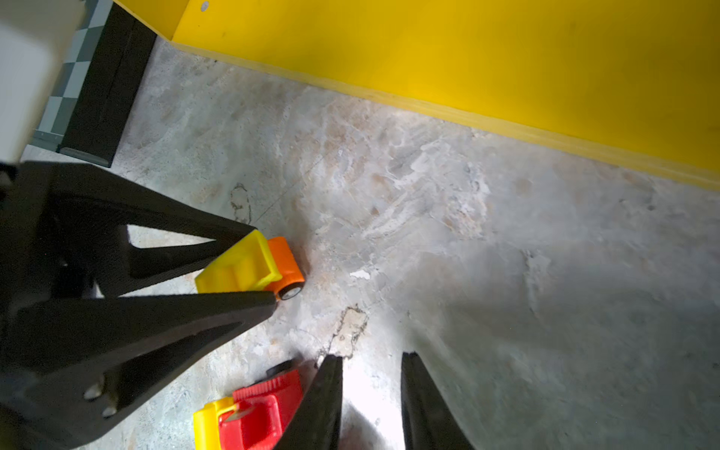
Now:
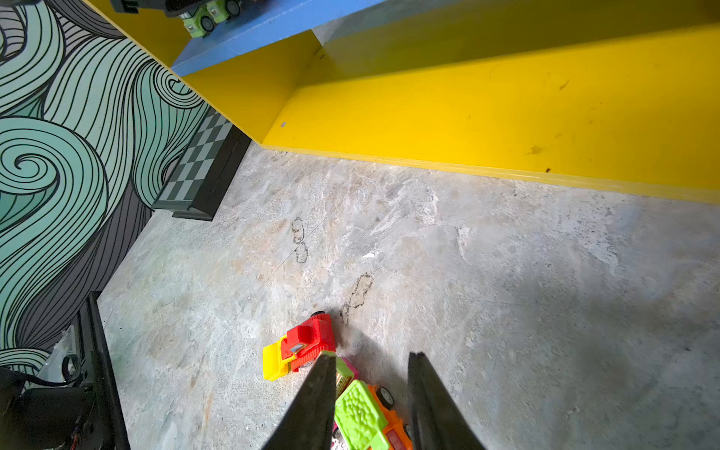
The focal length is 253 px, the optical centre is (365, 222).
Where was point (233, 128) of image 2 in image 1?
[116, 8]
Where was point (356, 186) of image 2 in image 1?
[336, 142]
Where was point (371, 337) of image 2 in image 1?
[366, 417]
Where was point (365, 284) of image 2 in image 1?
[355, 323]
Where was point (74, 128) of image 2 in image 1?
out of view
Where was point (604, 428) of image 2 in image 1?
out of view
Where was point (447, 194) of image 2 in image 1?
[507, 183]
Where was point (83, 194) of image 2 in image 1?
out of view
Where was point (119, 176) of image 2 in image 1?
out of view
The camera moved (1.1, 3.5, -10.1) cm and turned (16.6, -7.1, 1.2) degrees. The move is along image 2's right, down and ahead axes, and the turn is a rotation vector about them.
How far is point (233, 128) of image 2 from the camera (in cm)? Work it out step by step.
In image 1: (116, 8)
Lens distortion: small, but non-square pixels can throw off triangulation
Estimated depth ~ 41.9 cm
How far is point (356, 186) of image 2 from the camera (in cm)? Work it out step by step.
In image 1: (336, 142)
Lens distortion: small
With the camera's turn undone = (336, 142) rotated by (-16.6, 7.1, -1.2) degrees = (367, 218)
Parallax in y = 218 - 186 = 32 px
Pixels from centre = 218 - 222 = -4 px
Depth = (focal length * move down - pixels from centre * move ahead) / parallax = (253 * 3.5 - (-4) * (-10.1)) / 32 = (885.5 - 40.4) / 32 = 845.1 / 32 = 26.4 cm
